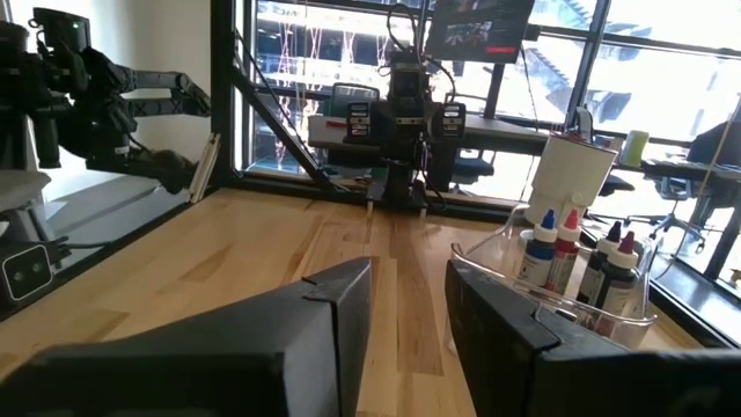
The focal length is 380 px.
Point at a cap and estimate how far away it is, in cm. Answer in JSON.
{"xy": [623, 258], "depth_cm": 41.0}
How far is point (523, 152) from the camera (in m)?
1.144
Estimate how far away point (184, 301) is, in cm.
39.8
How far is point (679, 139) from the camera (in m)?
3.194
